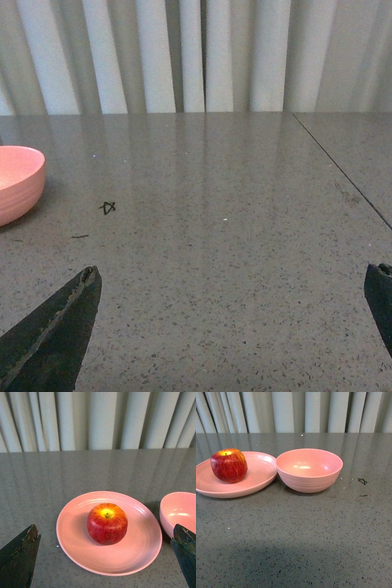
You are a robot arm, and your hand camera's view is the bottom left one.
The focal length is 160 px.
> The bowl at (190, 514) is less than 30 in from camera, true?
Yes
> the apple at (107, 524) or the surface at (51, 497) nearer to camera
apple at (107, 524)
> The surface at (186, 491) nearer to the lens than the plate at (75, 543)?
No
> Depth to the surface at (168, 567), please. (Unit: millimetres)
280
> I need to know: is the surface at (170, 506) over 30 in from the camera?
No
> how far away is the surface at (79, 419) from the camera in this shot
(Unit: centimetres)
58.1
